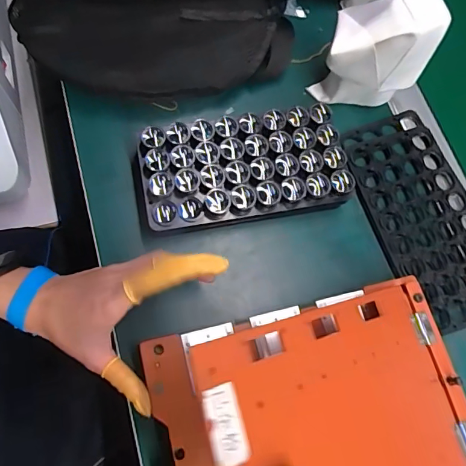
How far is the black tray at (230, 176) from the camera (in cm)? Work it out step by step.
Edges: (134, 183), (346, 152)
Real size ≈ 20.6 cm
Apparent size = √((346 − 134)² + (183 − 152)²) = 214 px
Focal length ≈ 420 px
Depth = focal length × real size ÷ apparent size = 420 × 20.6 ÷ 214 = 40.4 cm
